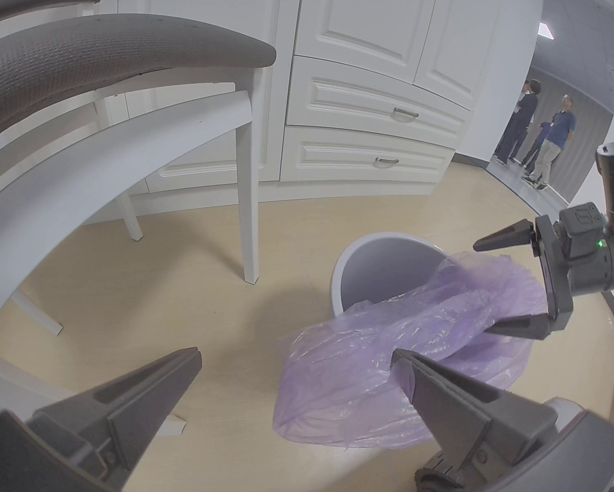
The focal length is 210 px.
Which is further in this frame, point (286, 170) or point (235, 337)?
point (286, 170)

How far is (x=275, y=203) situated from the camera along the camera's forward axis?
0.71 m

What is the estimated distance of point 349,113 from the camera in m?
0.56

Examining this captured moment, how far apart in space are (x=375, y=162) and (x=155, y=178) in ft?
2.37

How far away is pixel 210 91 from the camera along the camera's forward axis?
1.324ft

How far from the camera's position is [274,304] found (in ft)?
1.48

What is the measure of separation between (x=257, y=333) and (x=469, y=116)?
43.50 inches

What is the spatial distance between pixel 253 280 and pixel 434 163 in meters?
0.89

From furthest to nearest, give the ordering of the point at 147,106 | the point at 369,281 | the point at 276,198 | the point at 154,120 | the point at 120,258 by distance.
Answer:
the point at 276,198
the point at 120,258
the point at 147,106
the point at 369,281
the point at 154,120

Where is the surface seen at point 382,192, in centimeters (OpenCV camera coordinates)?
(31.9, -22.7, 86.3)

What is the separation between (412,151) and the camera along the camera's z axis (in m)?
0.74

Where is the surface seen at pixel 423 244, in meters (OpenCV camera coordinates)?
(0.174, -0.003, 0.295)

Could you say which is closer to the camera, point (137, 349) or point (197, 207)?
point (137, 349)

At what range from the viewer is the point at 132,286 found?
402 millimetres

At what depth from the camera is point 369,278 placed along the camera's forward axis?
31.2 centimetres

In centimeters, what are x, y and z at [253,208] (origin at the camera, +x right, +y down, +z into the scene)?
(-8.7, -6.1, 33.4)

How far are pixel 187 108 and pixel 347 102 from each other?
542 mm

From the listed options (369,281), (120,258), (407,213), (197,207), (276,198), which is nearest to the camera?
(369,281)

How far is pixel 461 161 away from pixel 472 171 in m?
0.16

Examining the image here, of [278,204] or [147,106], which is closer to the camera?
[147,106]

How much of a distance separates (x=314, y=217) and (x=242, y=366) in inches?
19.31

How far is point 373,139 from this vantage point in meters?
0.65

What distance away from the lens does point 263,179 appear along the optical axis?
0.64 m
